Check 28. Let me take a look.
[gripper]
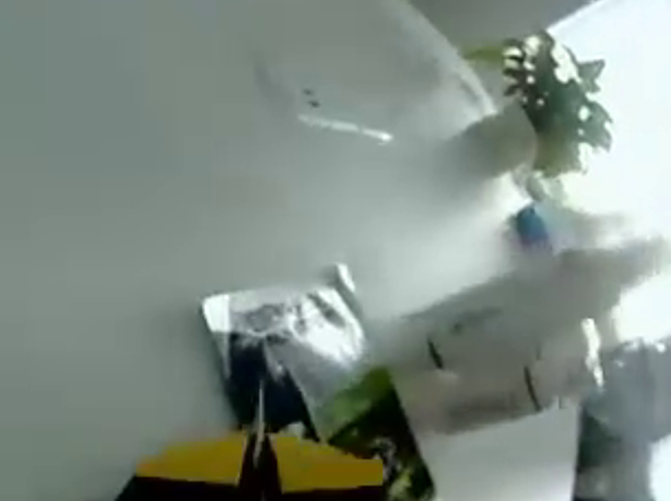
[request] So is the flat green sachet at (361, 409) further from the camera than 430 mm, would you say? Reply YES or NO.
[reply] NO
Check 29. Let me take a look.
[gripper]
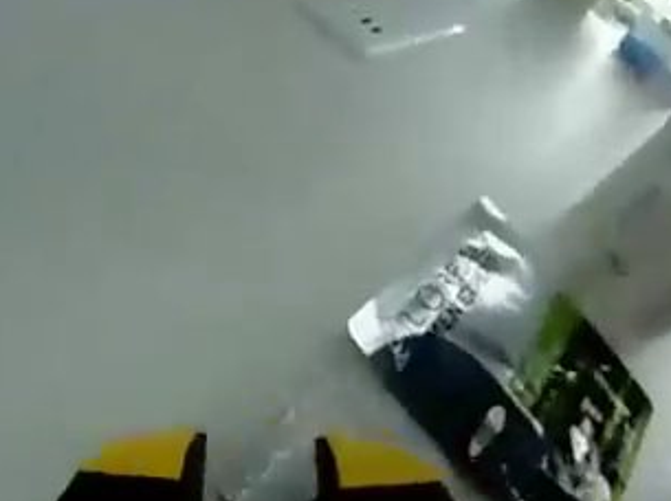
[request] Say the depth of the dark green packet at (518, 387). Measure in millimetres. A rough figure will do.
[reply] 174 mm
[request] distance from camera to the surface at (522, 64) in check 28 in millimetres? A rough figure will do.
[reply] 974 mm
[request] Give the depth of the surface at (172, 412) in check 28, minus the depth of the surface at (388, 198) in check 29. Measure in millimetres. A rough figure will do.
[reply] -49 mm
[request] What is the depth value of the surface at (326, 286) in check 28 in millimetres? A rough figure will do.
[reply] 259 mm
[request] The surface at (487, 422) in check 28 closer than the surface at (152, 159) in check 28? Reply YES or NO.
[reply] NO
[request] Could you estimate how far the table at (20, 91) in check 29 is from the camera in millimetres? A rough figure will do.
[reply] 148 mm
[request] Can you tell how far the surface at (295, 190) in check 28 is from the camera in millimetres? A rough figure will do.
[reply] 277 mm
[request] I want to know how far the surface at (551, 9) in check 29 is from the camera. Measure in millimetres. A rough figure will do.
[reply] 617 mm
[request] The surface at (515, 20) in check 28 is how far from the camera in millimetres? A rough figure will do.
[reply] 2159 mm
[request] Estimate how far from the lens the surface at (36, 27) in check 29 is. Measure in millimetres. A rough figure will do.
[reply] 168 mm
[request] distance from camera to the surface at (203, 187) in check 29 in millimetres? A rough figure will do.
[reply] 163 mm
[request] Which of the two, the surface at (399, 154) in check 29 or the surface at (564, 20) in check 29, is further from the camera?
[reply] the surface at (564, 20) in check 29
